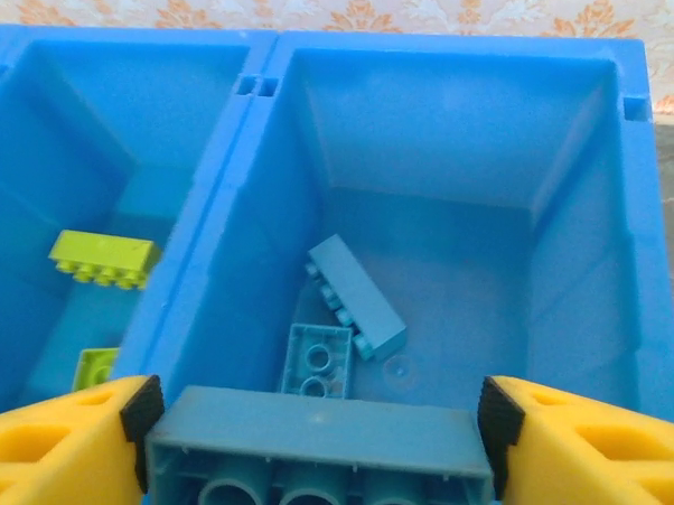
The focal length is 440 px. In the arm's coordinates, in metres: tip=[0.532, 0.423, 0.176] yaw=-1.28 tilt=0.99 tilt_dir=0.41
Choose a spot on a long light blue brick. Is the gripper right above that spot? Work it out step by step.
Long light blue brick: pixel (316, 427)
Going straight down, the gripper lands at: (322, 397)
Error right in the image ≈ 0.000 m
Error up in the image ≈ -0.007 m
Image right, in the arm's axes = (cos(yaw), sin(yaw)) = (cos(-1.28), sin(-1.28)) = (0.287, -0.958)
Image up, in the arm's axes = (-sin(yaw), cos(yaw)) = (0.958, 0.287)
Move = error right · image right + error up · image up = 0.000 · (0.287, -0.958) + (-0.007) · (0.958, 0.287) = (-0.007, -0.002) m
Target = tip + move = (0.532, 0.423) + (-0.007, -0.002) = (0.525, 0.421) m
Distance to move = √((-0.007)² + (-0.002)²) = 0.007 m
Lined up (within 0.02 m)? 0.007 < 0.02, so yes
